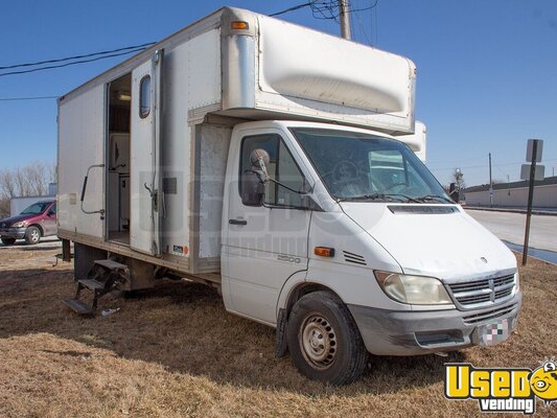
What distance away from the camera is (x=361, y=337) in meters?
4.01

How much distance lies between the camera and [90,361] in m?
4.78

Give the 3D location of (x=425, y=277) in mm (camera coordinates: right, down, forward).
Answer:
(1113, 517, 3735)

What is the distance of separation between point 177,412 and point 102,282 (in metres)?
3.80

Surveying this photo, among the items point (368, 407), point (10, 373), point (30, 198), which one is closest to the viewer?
point (368, 407)

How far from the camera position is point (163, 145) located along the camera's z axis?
18.5 feet

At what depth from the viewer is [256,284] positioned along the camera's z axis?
191 inches

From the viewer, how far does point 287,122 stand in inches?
187

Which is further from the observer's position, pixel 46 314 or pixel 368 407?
pixel 46 314

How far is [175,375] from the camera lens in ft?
14.5

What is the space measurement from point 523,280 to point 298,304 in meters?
6.52

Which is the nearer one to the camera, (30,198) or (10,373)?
(10,373)

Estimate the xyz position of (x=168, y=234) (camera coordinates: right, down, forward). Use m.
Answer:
(-1.25, 0.29, 5.57)

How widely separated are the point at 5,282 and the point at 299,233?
303 inches

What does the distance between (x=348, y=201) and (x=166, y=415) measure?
2262mm

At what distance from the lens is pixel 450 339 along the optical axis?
3.86 metres

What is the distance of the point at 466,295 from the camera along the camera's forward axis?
387 cm

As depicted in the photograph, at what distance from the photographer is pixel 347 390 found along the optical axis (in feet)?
13.1

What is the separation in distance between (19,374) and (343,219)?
3254mm

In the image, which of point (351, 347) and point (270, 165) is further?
point (270, 165)

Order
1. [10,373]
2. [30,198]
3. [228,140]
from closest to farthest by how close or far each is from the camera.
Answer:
[10,373]
[228,140]
[30,198]

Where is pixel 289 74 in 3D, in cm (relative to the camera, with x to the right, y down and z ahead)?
(11, -132, 482)

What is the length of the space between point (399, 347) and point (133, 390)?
2207mm
